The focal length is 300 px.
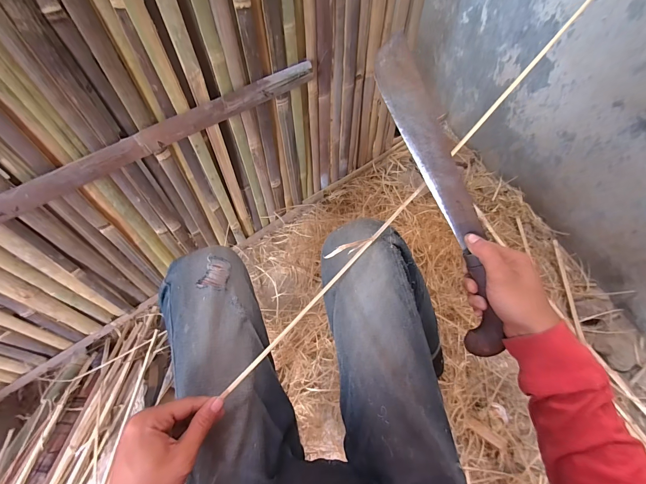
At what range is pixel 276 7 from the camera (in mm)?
548

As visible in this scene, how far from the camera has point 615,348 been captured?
0.790 m

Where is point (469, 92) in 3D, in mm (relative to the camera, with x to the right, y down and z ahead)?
(587, -598, 1203)

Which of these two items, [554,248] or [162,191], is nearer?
[162,191]

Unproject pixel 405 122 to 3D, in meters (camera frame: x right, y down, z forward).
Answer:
(0.101, -0.147, 0.369)

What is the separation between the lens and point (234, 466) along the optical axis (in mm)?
362

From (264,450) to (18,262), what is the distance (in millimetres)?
558

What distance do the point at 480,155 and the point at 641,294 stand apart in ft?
2.196

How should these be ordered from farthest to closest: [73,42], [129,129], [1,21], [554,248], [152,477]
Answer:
[554,248] > [129,129] > [73,42] > [1,21] > [152,477]

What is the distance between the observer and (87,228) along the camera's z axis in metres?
0.603

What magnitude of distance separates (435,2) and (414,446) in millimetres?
1560

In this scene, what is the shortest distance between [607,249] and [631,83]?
1.471ft

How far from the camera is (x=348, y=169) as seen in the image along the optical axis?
42.24 inches

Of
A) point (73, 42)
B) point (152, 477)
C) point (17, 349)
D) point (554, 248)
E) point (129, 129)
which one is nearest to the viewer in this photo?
point (152, 477)

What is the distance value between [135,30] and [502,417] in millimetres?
1054

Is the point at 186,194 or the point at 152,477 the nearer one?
the point at 152,477

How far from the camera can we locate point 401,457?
34.0 centimetres

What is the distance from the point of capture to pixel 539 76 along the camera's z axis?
0.942 meters

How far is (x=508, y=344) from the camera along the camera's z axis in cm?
35.9

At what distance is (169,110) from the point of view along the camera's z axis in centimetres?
54.6

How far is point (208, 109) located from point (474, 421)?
903 mm

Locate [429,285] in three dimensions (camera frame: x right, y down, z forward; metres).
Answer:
(0.316, 0.130, 0.893)

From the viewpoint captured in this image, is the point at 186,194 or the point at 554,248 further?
the point at 554,248
